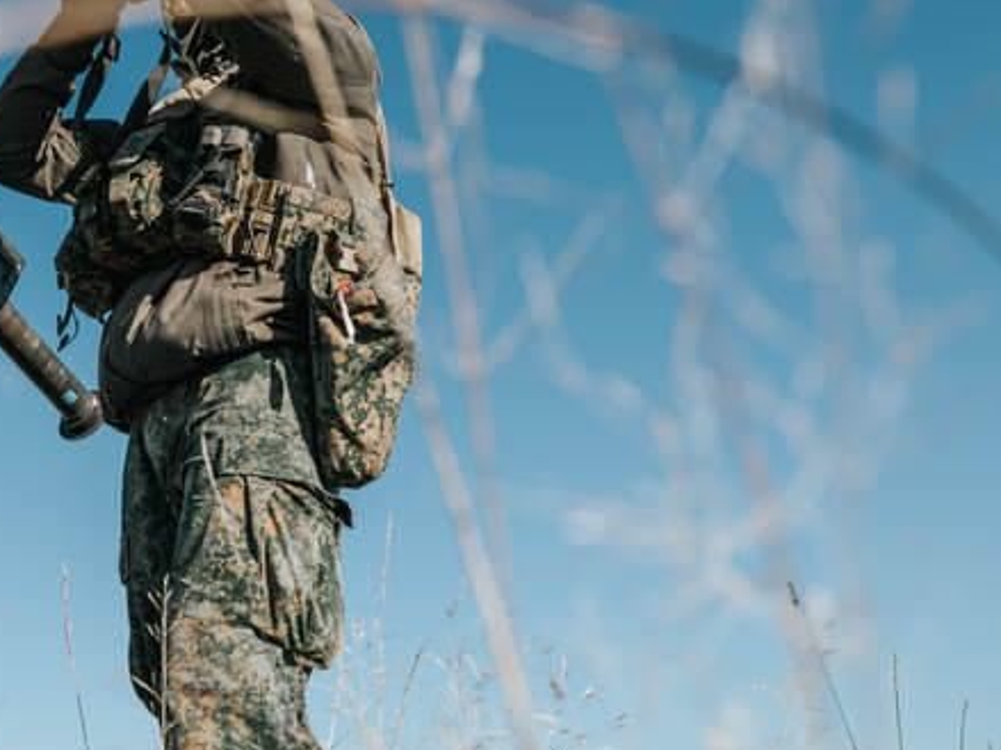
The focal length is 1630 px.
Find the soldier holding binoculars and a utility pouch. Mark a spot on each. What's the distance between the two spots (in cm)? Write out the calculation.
Soldier holding binoculars: pixel (229, 400), depth ≈ 218.9 cm
Utility pouch: pixel (356, 347), depth ≈ 219.7 cm
Offset across the image ≈ 18.6 cm
Depth offset = 219.7 - 218.9 = 0.8 cm
Distance = √(offset across the image² + depth offset²) = √(18.6² + 0.8²) = 18.6 cm
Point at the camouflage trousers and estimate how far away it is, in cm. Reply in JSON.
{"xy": [235, 703], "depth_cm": 199.4}
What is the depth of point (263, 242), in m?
2.247
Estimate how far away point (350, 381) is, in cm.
219.2
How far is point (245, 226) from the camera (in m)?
2.252
